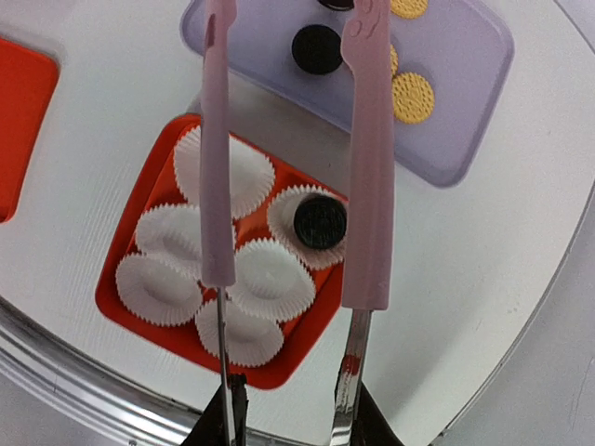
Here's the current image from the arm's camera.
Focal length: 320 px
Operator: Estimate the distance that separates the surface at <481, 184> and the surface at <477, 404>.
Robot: 0.336 meters
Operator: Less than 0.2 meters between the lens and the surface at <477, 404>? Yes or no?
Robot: no
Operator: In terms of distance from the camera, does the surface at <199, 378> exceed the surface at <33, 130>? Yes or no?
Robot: yes
